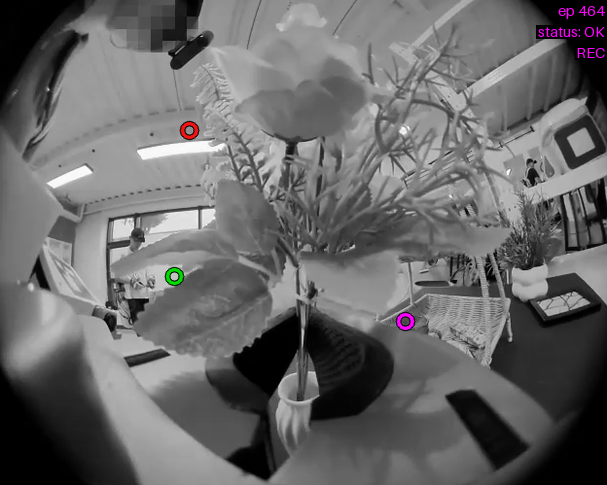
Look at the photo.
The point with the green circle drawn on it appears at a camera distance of 2.2 m.
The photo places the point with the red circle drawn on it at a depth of 1.4 m.
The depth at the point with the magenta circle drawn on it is 0.2 m.
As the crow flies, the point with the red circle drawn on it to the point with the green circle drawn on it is 2.5 m.
